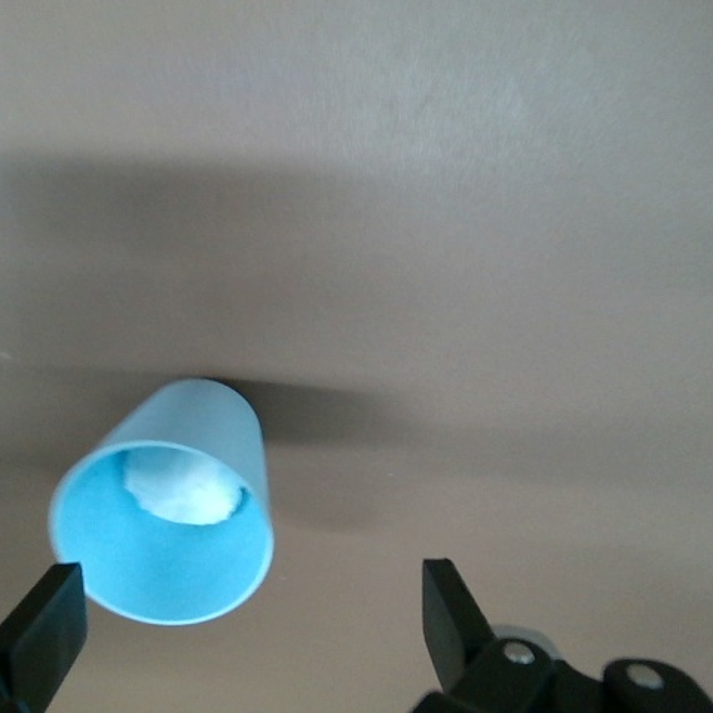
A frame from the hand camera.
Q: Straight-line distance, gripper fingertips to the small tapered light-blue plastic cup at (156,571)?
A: 87 millimetres
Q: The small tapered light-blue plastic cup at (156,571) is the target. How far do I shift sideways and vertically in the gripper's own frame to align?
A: left by 44 millimetres, down by 35 millimetres
